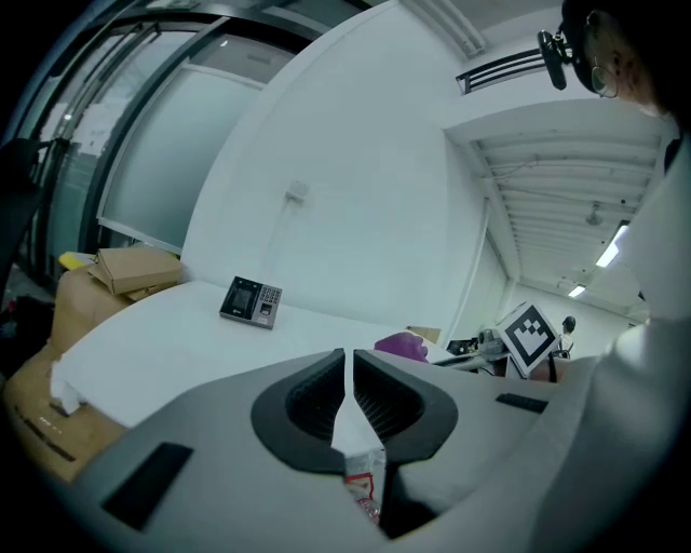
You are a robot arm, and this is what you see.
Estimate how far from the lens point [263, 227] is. Roughly 64.0 cm.
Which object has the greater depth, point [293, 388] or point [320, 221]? I'd go with point [320, 221].
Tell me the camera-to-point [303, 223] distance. Roughly 71.5 cm from the viewpoint.
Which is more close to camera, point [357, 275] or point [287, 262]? Going with point [287, 262].
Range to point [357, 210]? The depth is 82.0 cm.
